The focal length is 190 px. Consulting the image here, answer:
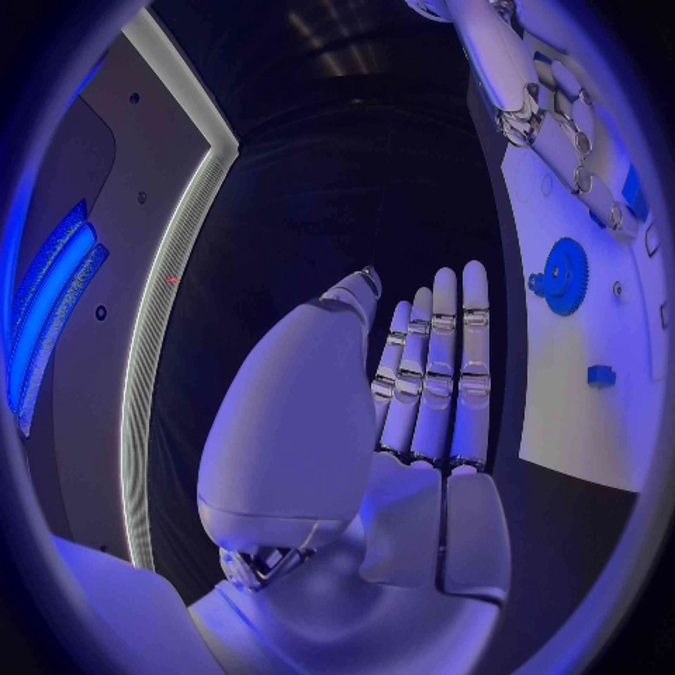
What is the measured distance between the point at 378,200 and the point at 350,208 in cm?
13.2

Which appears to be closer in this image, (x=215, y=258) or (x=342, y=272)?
(x=342, y=272)

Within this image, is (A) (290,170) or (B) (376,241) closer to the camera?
(B) (376,241)

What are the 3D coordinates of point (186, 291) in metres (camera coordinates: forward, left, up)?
(1.048, 1.048, 0.255)

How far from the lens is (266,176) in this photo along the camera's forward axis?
1094mm

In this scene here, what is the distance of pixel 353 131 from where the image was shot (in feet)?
3.095

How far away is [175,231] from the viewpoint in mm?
1021

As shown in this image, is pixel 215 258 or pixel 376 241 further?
pixel 215 258

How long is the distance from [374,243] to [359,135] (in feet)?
2.326

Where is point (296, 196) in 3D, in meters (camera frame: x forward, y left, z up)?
(0.942, 0.245, 0.634)

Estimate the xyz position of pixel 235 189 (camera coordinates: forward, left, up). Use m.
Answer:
(1.188, 0.809, 0.926)

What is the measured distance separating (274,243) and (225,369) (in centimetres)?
55.0

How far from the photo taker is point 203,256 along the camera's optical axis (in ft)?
3.550

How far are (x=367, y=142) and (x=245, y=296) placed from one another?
96.6 cm

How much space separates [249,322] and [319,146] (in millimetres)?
987

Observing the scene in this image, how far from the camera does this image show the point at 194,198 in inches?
44.20

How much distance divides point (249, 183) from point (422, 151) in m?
1.160

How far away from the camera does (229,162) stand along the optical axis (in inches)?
52.71

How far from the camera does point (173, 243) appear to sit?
1.019m

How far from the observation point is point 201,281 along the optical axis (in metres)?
1.016

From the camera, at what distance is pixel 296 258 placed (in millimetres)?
832
